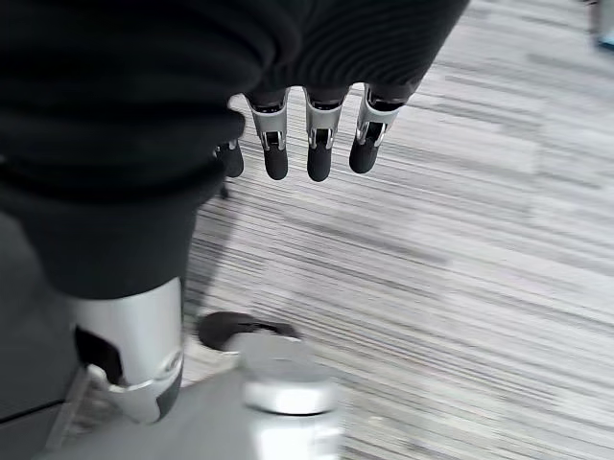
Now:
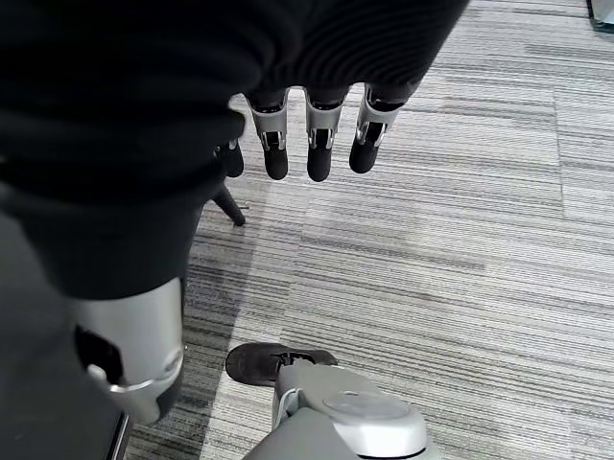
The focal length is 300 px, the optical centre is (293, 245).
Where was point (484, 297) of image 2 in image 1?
[444, 290]
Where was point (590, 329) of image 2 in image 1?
[534, 327]
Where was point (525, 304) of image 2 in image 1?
[480, 299]
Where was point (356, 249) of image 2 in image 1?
[334, 234]
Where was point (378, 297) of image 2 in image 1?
[347, 280]
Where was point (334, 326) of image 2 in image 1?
[302, 303]
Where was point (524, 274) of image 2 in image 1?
[484, 272]
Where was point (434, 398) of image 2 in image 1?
[384, 375]
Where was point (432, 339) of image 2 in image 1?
[390, 323]
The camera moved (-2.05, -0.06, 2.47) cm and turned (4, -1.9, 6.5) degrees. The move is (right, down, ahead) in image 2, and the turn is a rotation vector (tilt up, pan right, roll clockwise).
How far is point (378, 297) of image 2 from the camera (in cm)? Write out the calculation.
Match in image 1: (347, 280)
Lens distortion: small
Corrected for the turn = (347, 280) rotated by (-4, 1.9, -6.5) degrees = (363, 295)
Disparity in x = 363 − 378 = -15 px
Pixels from centre = 363 − 293 = 70 px
Depth = (focal length × move right − pixels from centre × move ahead) ÷ disparity = (300 × (-2.05) − 70 × 2.47) ÷ (-15) = (-615 − 172.9) ÷ (-15) = -787.9 ÷ (-15) = 52.5 cm
